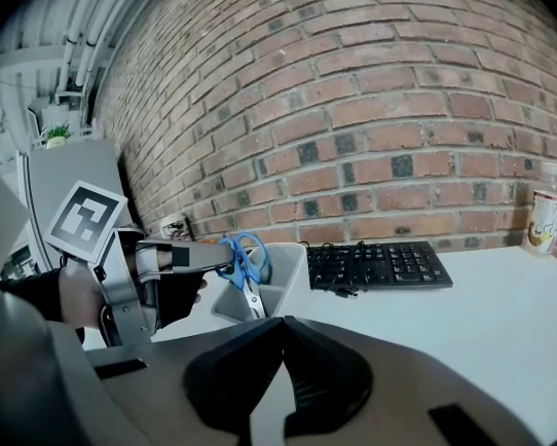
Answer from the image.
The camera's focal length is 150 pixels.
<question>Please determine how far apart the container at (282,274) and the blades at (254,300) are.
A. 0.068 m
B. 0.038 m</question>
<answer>A</answer>
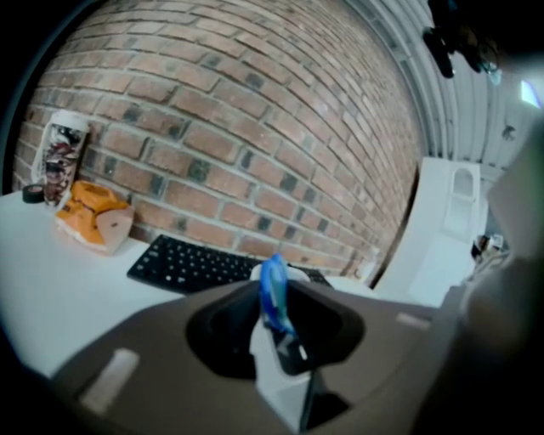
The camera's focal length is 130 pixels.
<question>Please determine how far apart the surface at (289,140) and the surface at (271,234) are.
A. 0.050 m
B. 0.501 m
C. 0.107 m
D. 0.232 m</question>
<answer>D</answer>
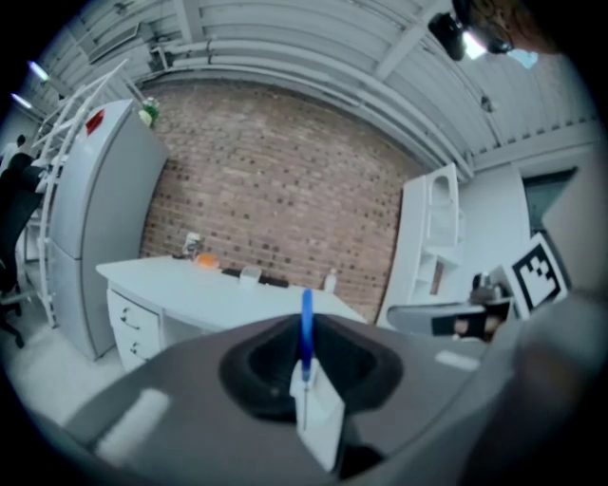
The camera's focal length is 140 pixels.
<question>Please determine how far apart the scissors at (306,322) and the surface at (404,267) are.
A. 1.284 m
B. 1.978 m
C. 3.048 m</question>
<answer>A</answer>
